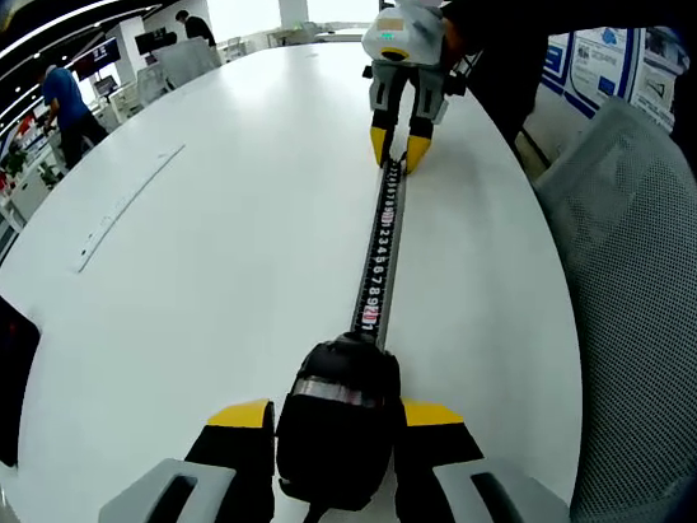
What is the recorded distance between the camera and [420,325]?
19.2 centimetres

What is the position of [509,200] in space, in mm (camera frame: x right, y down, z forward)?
(195, -76, 282)

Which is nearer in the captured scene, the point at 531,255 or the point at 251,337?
the point at 251,337

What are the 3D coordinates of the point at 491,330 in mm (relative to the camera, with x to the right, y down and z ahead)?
(112, 53, 186)

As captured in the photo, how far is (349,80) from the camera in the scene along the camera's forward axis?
1.956ft

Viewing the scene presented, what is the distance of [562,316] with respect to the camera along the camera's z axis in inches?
7.37

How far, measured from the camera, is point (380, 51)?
0.20 meters

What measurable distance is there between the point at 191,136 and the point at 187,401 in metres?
0.49

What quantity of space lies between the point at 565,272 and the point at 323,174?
1.027 feet

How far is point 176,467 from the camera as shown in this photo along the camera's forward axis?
1.82 inches

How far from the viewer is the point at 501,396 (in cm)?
15.4

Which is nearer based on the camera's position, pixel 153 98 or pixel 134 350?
pixel 134 350

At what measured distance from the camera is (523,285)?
0.21 metres

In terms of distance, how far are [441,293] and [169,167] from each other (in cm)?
45.0

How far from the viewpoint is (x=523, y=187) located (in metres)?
0.30

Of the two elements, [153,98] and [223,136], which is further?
[153,98]

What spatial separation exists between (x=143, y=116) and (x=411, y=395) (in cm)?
114.1

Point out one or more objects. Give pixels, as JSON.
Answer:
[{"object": "grey mesh chair", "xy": [667, 304]}]
